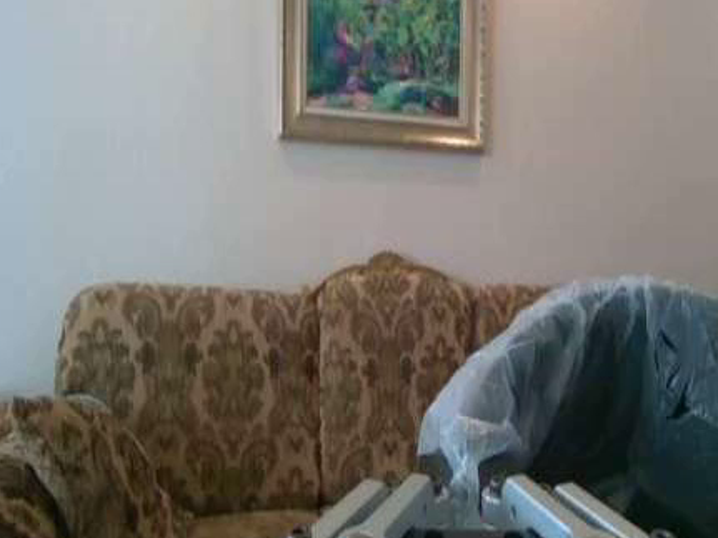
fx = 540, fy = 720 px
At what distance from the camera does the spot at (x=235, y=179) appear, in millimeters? The spot at (x=235, y=179) sits about 2039 millimeters away.
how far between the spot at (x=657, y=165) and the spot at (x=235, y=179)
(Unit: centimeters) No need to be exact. 181 centimeters or so.
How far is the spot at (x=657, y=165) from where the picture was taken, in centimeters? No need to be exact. 230 centimeters or so.
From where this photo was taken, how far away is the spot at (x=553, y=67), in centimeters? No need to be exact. Estimated at 223 centimeters.
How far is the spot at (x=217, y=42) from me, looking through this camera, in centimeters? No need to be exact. Looks like 204 centimeters.
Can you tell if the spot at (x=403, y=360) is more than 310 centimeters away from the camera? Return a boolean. false
